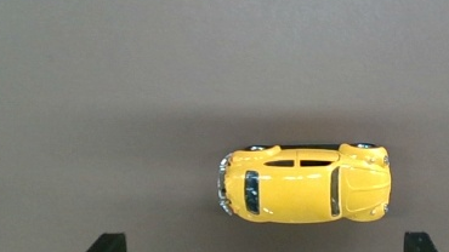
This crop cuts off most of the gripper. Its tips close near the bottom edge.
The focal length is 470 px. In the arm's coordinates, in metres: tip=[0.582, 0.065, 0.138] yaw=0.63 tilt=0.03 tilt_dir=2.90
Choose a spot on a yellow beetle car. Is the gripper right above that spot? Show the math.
Yellow beetle car: pixel (307, 183)
Where the gripper would land: (284, 149)
Gap right in the image ≈ 0.015 m
Gap up in the image ≈ -0.016 m
Image right, in the arm's axes = (cos(yaw), sin(yaw)) = (cos(0.63), sin(0.63)) = (0.808, 0.589)
Image up, in the arm's axes = (-sin(yaw), cos(yaw)) = (-0.589, 0.808)
Move = gap right × image right + gap up × image up = 0.015 × (0.808, 0.589) + (-0.016) × (-0.589, 0.808) = (0.022, -0.004) m
Goal = tip + move = (0.582, 0.065) + (0.022, -0.004) = (0.604, 0.061) m
Length of the move = √(0.022² + (-0.004)²) = 0.022 m
Lined up (within 0.02 m)? 0.022 ≥ 0.02, so no
